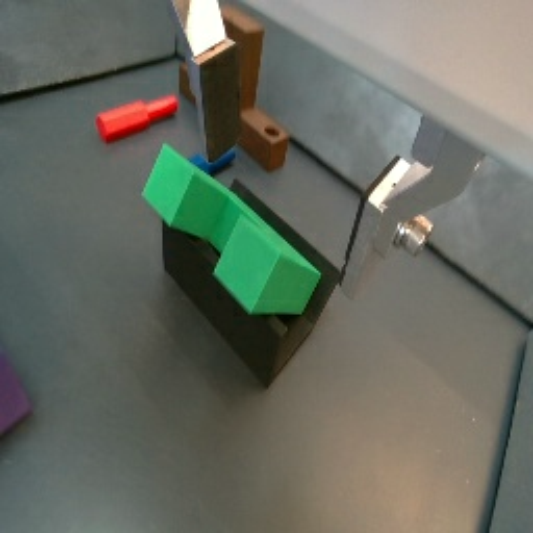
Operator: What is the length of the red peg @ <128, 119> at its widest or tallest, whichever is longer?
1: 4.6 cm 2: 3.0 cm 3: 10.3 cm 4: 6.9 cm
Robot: 3
